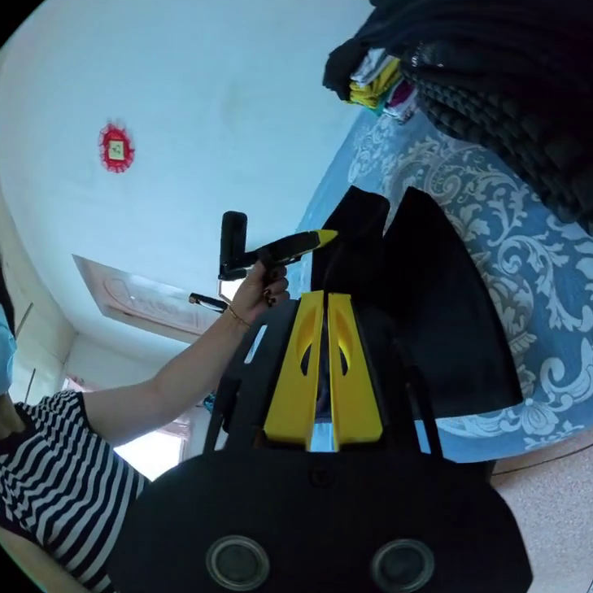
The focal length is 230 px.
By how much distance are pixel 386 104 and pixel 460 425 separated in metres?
0.59

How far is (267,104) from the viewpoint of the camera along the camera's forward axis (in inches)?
28.89

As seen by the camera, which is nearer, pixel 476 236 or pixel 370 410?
pixel 370 410

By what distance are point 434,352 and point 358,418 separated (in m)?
0.18

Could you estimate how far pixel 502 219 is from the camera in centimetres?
15.5

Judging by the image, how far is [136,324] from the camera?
2449mm

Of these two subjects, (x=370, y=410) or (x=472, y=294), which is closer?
(x=370, y=410)

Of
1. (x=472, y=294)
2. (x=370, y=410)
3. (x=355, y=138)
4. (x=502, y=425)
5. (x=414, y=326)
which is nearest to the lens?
(x=370, y=410)

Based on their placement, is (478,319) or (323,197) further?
(323,197)

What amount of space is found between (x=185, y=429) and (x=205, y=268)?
2.65 m

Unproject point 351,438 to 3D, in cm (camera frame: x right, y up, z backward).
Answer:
(1.5, -4.1, -5.8)

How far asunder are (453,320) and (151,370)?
3948mm

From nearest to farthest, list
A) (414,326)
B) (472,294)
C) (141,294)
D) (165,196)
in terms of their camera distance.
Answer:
(472,294) → (414,326) → (165,196) → (141,294)

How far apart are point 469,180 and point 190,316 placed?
249.8 centimetres

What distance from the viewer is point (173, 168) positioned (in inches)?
37.30

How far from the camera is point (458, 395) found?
0.16m

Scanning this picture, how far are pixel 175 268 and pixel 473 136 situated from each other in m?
1.71

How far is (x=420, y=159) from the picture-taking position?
312mm

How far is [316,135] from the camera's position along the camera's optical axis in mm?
836

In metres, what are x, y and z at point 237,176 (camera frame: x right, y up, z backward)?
(-0.297, 0.573, -1.004)

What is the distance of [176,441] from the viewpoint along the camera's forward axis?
2.80 metres

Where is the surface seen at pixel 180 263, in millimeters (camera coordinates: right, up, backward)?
(-797, 221, -1473)

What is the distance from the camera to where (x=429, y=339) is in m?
0.21
